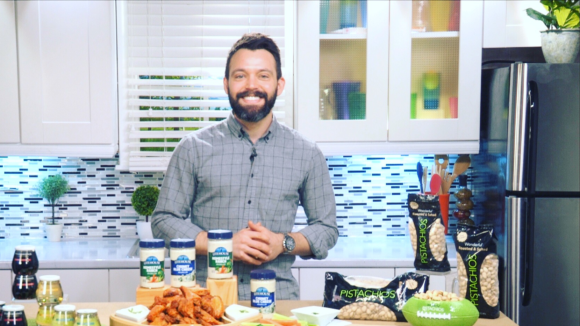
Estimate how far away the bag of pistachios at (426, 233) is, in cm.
179.0
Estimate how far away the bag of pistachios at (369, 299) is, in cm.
169.2
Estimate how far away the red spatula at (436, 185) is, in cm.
321.9
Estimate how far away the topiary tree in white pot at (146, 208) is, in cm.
319.3
